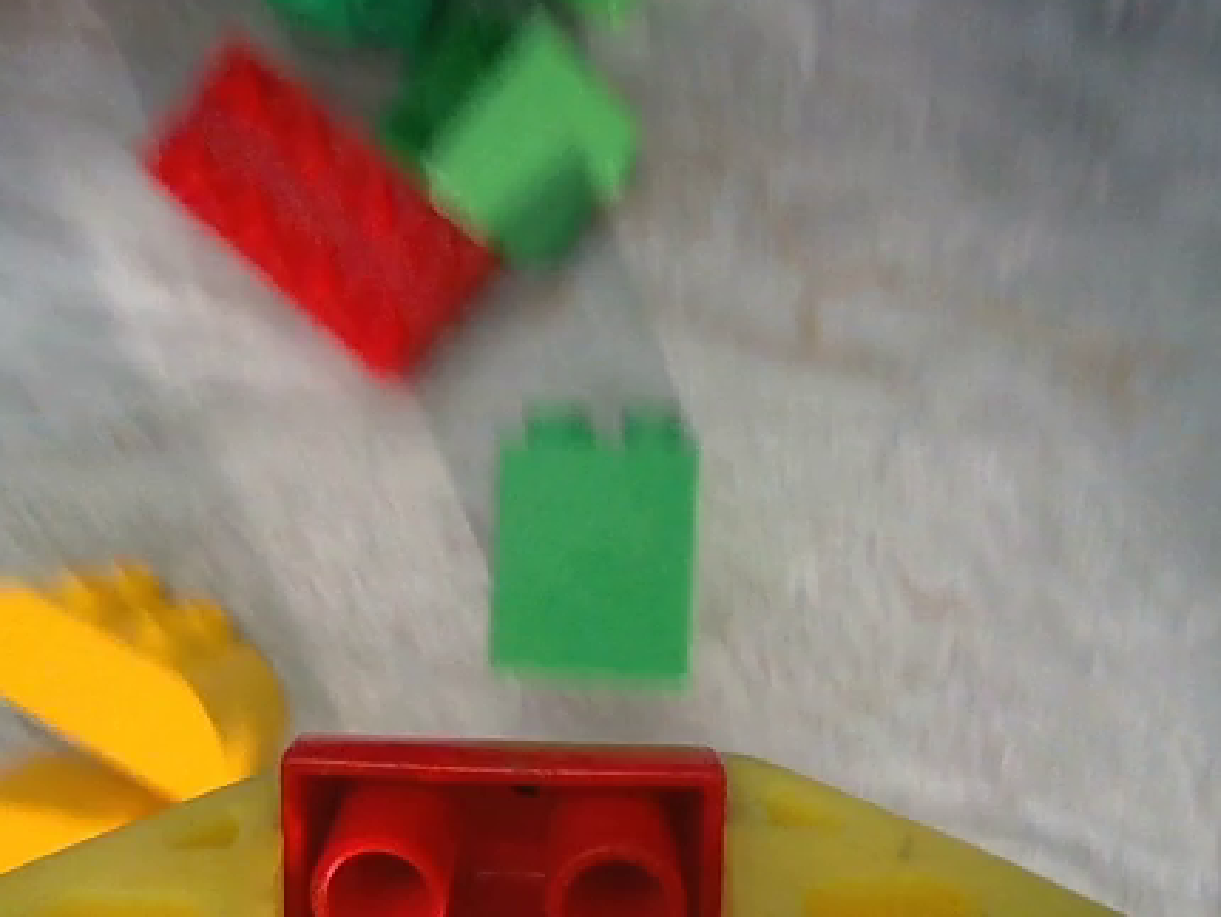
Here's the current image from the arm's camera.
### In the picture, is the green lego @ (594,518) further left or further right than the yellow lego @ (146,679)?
right

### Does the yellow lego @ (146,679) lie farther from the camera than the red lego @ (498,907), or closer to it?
farther

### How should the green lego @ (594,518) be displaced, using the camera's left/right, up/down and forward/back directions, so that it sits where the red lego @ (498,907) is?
left by 17 millimetres; down by 19 millimetres; back by 95 millimetres

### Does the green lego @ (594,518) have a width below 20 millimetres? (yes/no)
no

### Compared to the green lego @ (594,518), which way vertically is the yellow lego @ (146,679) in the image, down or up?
down

